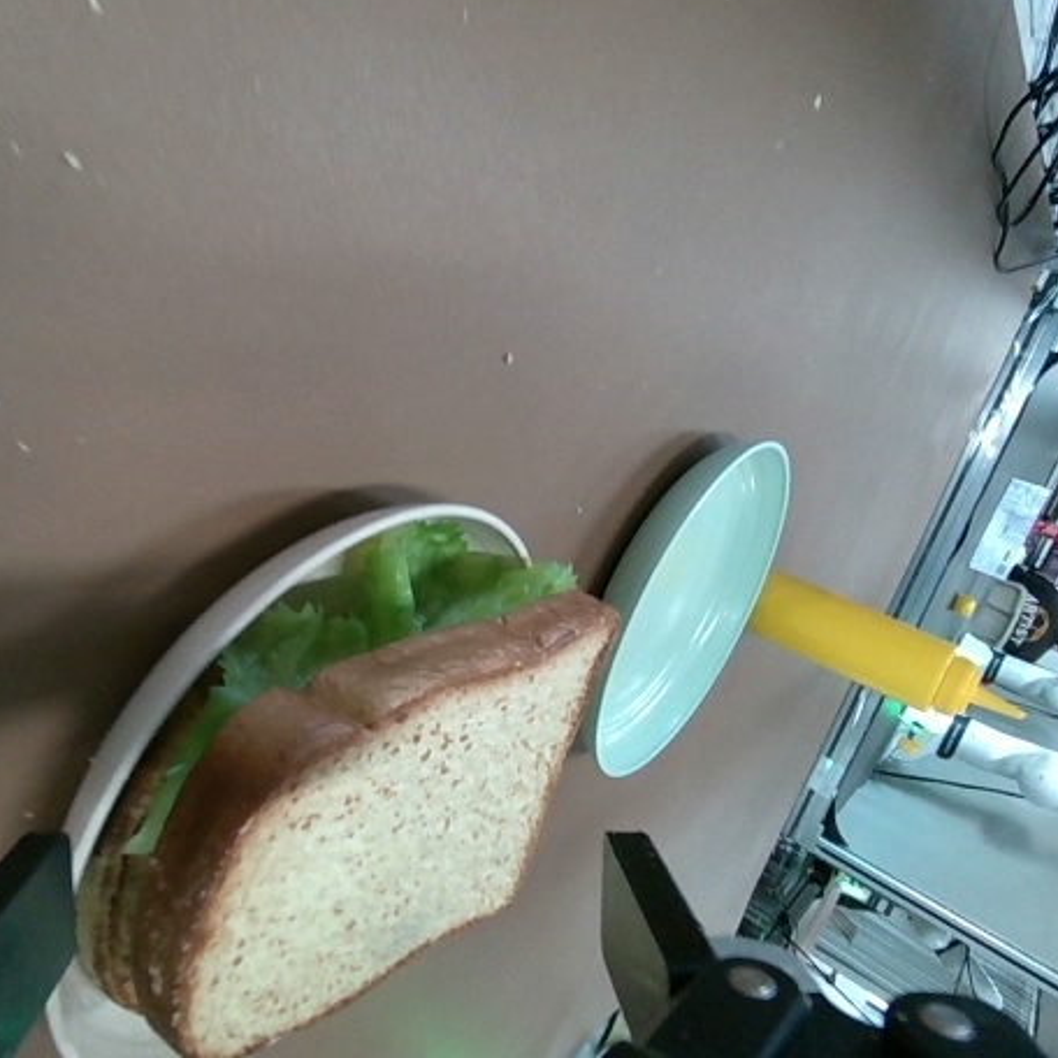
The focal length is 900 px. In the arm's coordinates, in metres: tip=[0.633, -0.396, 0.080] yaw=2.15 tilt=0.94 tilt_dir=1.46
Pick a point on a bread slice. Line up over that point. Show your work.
Bread slice: pixel (360, 815)
Where the gripper would land: (81, 631)
Offset right in the picture ≈ 0.027 m
Offset up in the picture ≈ -0.038 m
Picture right, in the arm's axes = (cos(yaw), sin(yaw)) = (cos(2.15), sin(2.15)) = (-0.547, 0.837)
Picture up, in the arm's axes = (-sin(yaw), cos(yaw)) = (-0.837, -0.547)
Move = offset right × picture right + offset up × picture up = 0.027 × (-0.547, 0.837) + (-0.038) × (-0.837, -0.547) = (0.017, 0.043) m
New position = tip + move = (0.633, -0.396) + (0.017, 0.043) = (0.650, -0.353) m
Length of the move = √(0.017² + 0.043²) = 0.046 m
Lined up already (within 0.02 m)? 0.046 ≥ 0.02, so no
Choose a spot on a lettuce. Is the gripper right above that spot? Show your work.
Lettuce: pixel (414, 581)
Where the gripper would land: (81, 631)
Offset right in the picture ≈ 0.095 m
Offset up in the picture ≈ -0.032 m (measured in the arm's xy plane; from this camera angle, the point appears above the landing spot)
Picture right, in the arm's axes = (cos(yaw), sin(yaw)) = (cos(2.15), sin(2.15)) = (-0.547, 0.837)
Picture up, in the arm's axes = (-sin(yaw), cos(yaw)) = (-0.837, -0.547)
Move = offset right × picture right + offset up × picture up = 0.095 × (-0.547, 0.837) + (-0.032) × (-0.837, -0.547) = (-0.025, 0.097) m
New position = tip + move = (0.633, -0.396) + (-0.025, 0.097) = (0.608, -0.299) m
Length of the move = √((-0.025)² + 0.097²) = 0.100 m
Lined up (within 0.02 m)? 0.100 ≥ 0.02, so no
